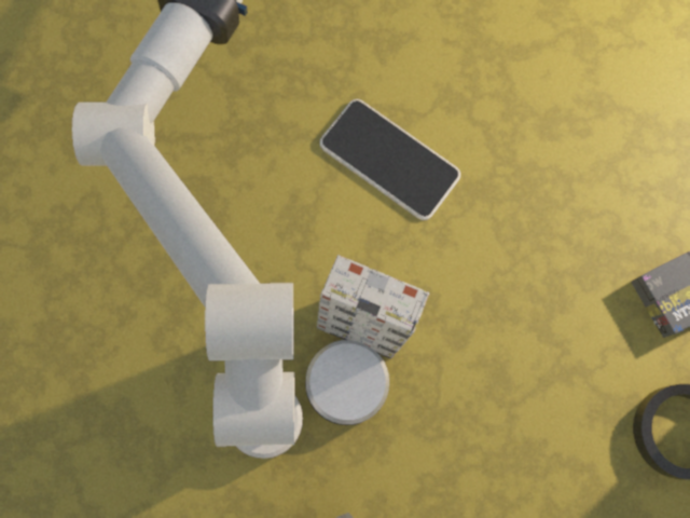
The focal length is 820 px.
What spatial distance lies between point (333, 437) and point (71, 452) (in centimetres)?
26.7

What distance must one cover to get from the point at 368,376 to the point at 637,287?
31.6cm

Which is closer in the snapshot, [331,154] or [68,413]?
[68,413]

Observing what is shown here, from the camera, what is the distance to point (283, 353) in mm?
606

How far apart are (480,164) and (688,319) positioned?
279 mm

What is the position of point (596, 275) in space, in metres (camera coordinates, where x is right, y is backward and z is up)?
(0.279, -0.908, -0.019)

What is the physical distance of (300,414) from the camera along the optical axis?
82.2 cm

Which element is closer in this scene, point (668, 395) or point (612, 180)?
point (668, 395)

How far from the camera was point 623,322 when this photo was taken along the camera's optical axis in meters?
0.896

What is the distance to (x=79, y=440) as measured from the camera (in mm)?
837

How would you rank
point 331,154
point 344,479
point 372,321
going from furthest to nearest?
1. point 331,154
2. point 344,479
3. point 372,321

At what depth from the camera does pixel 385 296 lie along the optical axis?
0.703 m

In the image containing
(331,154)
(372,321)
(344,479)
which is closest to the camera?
(372,321)

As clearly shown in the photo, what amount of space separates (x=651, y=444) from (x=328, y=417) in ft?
1.095

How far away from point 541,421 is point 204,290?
1.382 ft

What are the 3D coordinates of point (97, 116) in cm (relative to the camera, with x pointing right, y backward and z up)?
(-22.3, -74.0, 12.9)

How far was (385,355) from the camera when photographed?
0.865m

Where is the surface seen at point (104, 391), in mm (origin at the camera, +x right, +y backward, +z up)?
(-250, -850, -137)

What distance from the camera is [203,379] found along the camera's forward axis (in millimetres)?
858

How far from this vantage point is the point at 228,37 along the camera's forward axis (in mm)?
812

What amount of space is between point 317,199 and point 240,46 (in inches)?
8.06

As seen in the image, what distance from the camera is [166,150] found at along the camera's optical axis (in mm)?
917
